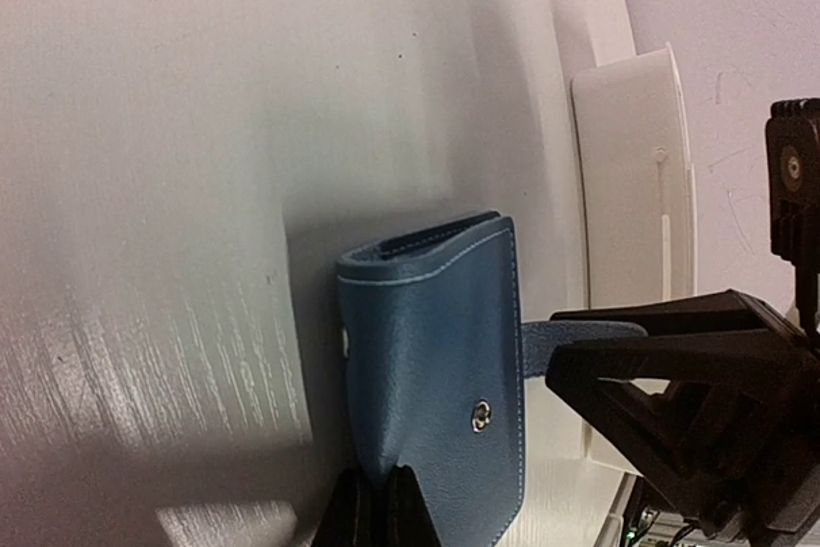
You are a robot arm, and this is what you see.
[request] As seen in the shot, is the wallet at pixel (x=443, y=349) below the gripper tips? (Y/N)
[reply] N
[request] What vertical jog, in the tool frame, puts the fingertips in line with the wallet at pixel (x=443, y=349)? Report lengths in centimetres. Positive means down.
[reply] -2.6
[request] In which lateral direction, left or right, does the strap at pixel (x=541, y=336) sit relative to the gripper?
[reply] right
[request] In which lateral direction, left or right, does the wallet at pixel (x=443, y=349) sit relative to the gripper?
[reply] right
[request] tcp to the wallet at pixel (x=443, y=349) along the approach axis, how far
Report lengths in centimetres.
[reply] 1.9
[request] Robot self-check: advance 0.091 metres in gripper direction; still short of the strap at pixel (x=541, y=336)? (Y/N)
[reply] N
